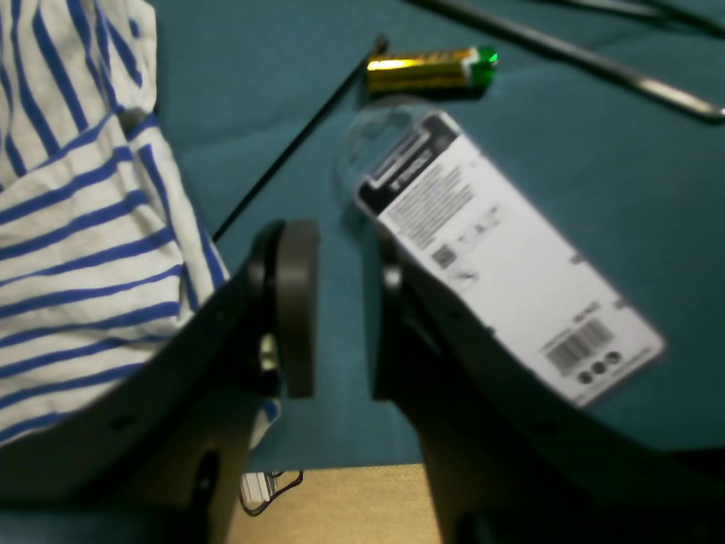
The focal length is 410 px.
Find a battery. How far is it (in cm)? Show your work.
Position in the image: (429, 69)
Edges: (367, 73), (494, 66)
Size in pixels = √((494 − 367)² + (73 − 66)²) = 127 px
Actual size ≈ 4.9 cm
Distance = focal length × actual size / size in pixels = 410 × 4.9 / 127 = 15.8 cm
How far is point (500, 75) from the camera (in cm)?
16.7
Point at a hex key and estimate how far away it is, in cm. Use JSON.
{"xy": [683, 97], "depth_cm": 15.6}
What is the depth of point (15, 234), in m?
0.204
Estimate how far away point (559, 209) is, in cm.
16.9
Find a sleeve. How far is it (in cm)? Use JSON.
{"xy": [26, 249], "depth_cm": 20.4}
